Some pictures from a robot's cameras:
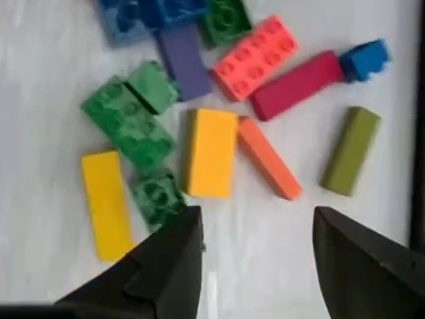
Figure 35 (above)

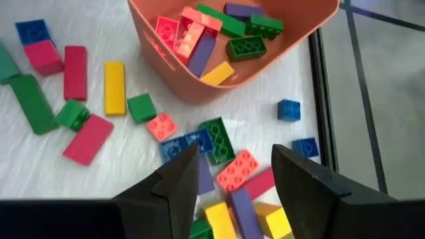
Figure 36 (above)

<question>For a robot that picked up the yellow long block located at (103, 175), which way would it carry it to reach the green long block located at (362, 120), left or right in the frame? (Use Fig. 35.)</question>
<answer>Right.</answer>
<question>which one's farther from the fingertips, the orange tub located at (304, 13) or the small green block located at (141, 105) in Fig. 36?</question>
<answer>The orange tub.</answer>
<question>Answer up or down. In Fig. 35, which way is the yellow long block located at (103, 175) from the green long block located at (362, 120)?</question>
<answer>Down.</answer>
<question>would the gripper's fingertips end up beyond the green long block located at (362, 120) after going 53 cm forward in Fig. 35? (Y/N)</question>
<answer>Y.</answer>
